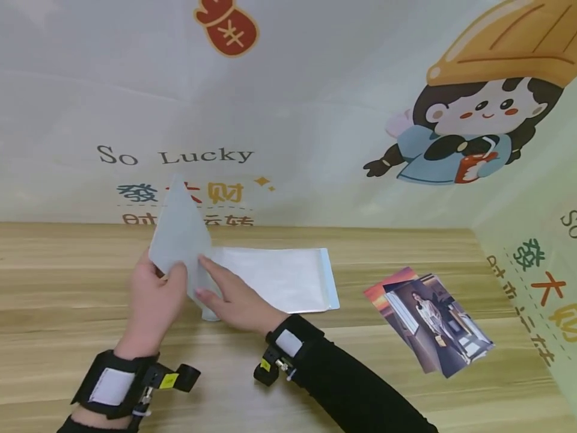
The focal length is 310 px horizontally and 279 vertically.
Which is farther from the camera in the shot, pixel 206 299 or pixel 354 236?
pixel 354 236

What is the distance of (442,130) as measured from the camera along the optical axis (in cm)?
44.6

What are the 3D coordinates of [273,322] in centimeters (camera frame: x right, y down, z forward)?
(-2.0, 15.7, 41.8)

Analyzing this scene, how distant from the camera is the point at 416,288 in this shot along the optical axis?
598 mm

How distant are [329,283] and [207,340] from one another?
23.2 centimetres

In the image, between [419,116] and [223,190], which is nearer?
[419,116]

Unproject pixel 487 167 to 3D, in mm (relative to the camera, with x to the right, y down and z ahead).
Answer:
(362, -100, 530)

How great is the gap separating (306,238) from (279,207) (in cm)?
10.4

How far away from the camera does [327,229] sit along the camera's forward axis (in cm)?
69.0

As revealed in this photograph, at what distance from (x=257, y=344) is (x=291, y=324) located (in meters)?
0.13

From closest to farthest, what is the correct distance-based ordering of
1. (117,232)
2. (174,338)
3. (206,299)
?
(206,299) < (174,338) < (117,232)

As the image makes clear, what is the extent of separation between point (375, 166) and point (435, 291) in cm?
31.1

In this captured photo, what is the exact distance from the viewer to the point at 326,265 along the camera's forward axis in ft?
2.01

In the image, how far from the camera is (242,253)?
1.936 feet

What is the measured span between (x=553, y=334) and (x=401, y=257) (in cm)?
29.2

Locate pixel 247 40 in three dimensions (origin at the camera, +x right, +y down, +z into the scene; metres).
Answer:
(-0.041, -0.199, 0.322)

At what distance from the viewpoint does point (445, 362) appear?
50.4 cm

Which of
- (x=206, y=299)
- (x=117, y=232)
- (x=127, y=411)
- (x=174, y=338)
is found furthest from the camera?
(x=117, y=232)

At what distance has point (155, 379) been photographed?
340 mm

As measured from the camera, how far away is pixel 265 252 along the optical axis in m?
0.60

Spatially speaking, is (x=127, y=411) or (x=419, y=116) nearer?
(x=127, y=411)

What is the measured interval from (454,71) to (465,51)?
2.7 cm

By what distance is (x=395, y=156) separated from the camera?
19.20 inches
